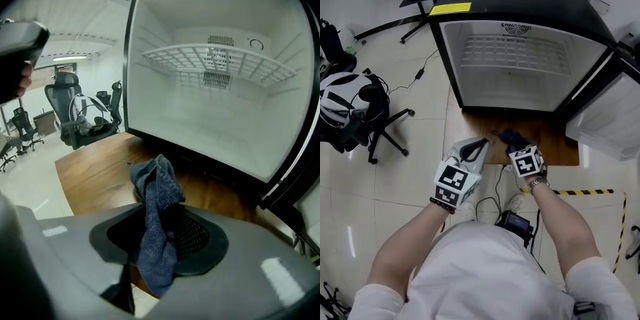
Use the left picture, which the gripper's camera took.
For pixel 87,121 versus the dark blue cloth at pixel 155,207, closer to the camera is the dark blue cloth at pixel 155,207.
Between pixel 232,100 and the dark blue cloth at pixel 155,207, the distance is 15 inches.
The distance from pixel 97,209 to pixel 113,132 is 42 inches.
